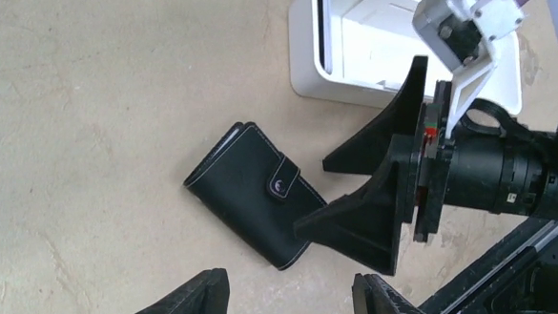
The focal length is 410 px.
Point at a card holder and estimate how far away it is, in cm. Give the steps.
Location: (248, 194)
Edge pixels: (231, 229), (293, 162)
Size in the image = sqrt((293 - 231)**2 + (229 - 162)**2) = 91 px
Actual size ~ 7.3 cm
Depth = focal length * actual size / size in the image = 410 * 7.3 / 91 = 32.9 cm
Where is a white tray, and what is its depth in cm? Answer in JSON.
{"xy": [306, 51], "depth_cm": 33.4}
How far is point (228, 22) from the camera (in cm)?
34.5
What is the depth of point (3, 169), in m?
0.260
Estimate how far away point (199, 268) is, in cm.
32.3
